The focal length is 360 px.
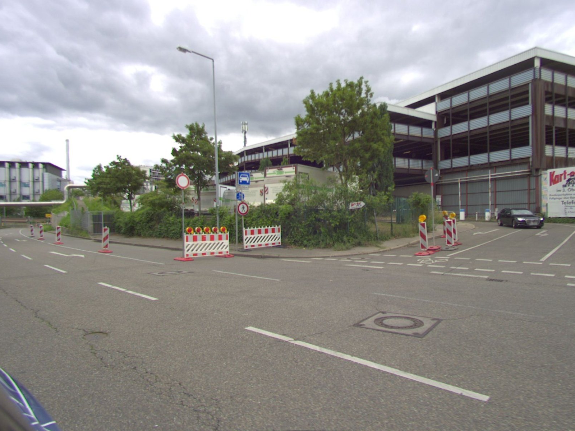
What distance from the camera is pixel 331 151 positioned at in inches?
752

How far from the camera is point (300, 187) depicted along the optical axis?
61.9ft

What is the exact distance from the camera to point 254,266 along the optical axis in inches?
448

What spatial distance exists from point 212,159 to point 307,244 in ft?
36.5

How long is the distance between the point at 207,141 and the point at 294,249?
12.0 metres

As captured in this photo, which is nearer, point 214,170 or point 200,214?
point 214,170

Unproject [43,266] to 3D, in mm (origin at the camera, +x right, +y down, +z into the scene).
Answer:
(-7975, 1620, 12124)

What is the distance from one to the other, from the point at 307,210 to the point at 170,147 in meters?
13.6

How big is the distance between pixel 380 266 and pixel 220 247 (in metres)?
9.64

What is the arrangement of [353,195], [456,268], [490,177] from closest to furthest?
1. [456,268]
2. [353,195]
3. [490,177]

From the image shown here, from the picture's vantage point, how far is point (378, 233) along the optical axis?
59.5 feet

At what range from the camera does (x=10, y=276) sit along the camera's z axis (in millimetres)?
9739

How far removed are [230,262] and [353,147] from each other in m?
9.72

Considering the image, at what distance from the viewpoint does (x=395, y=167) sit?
38.6 m

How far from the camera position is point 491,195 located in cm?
3941

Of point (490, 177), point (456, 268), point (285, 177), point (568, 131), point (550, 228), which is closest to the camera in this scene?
point (456, 268)

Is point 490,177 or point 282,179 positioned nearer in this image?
point 282,179

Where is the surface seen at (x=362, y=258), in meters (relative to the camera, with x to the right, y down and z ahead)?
(2.76, 1.55, 13.10)

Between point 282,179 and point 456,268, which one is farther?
point 282,179

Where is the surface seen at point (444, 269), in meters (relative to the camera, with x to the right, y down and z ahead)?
(4.46, 1.49, 10.00)

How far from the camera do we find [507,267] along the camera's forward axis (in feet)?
32.6

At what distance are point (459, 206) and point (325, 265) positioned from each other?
3743 centimetres

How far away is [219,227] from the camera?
22.4 meters
